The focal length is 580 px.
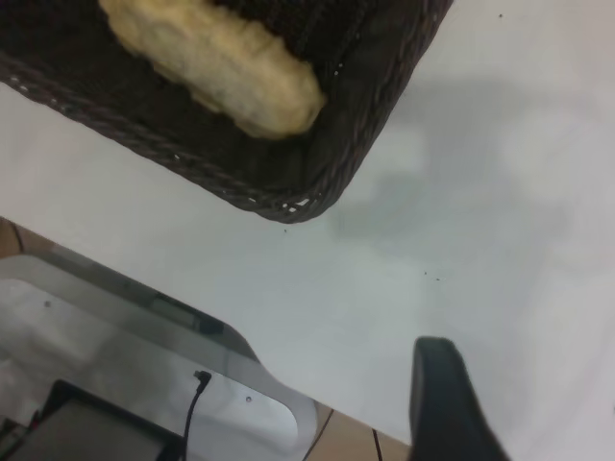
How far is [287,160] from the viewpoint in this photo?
14.21 inches

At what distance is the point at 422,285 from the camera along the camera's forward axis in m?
0.427

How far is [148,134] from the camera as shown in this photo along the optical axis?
0.323m

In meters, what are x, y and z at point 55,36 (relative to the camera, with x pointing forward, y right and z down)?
(0.353, -0.148, -0.119)

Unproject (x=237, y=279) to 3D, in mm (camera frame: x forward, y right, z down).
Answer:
(440, -49, 34)

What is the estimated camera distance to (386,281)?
42.9cm

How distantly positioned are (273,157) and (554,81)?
194mm

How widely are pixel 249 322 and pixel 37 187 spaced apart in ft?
0.616

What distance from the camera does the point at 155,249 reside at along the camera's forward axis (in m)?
0.442

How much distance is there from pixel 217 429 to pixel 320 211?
1.604ft

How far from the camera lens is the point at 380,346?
43.9 centimetres

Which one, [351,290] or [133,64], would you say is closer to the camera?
[133,64]

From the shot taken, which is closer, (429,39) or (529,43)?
(429,39)

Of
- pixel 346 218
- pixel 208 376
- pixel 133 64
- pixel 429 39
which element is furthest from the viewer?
pixel 208 376

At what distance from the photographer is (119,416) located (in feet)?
2.320

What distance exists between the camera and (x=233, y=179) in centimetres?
32.6

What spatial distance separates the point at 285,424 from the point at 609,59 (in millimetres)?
526

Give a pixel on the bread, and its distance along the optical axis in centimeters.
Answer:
[216, 63], 35.2 centimeters
